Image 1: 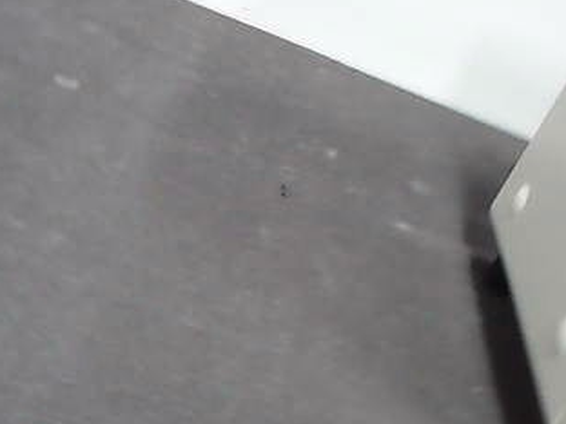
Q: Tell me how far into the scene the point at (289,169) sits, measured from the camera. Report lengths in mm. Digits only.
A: 505
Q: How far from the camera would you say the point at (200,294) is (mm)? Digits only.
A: 363
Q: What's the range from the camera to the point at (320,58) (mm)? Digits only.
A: 713
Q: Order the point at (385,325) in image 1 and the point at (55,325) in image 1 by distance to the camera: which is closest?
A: point at (55,325) in image 1
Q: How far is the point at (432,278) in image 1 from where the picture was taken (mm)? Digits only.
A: 458
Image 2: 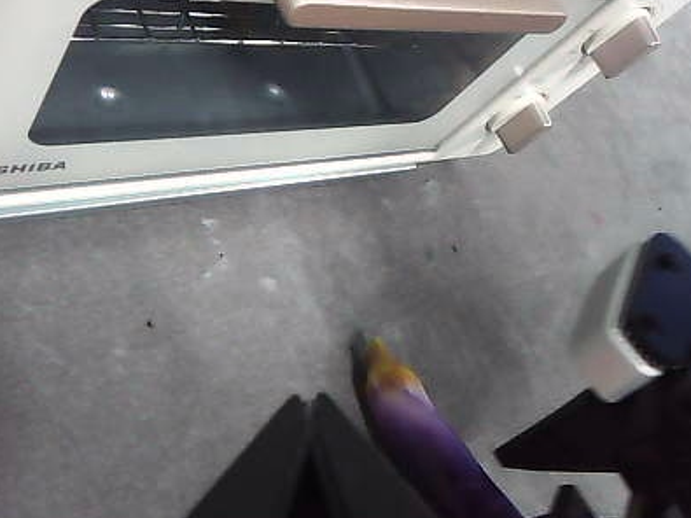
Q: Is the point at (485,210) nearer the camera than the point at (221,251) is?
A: no
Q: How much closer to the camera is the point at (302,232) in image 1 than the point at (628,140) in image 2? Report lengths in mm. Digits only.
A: 245
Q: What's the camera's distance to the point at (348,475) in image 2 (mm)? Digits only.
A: 94
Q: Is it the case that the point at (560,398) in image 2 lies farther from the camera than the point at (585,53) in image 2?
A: yes
